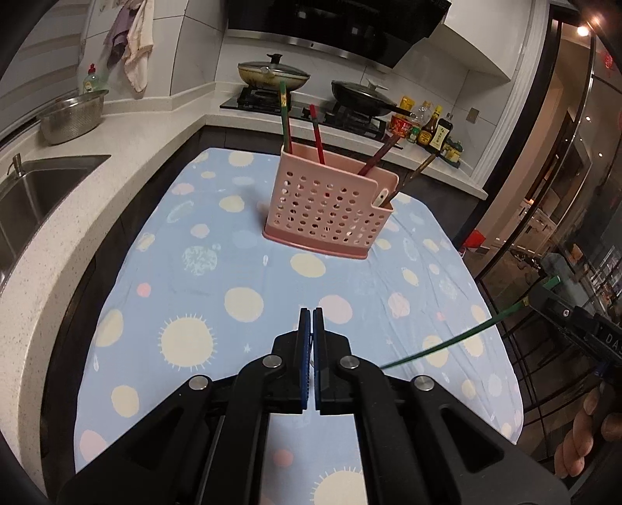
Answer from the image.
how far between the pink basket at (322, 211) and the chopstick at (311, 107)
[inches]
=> Somewhere around 6.0in.
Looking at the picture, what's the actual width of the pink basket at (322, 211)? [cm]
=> It measures about 17.7cm.
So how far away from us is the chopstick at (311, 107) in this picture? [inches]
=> Estimated at 11.3in.
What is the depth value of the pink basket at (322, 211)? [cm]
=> Around 34.2cm.
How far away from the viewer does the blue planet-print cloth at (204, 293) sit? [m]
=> It's about 0.272m away.
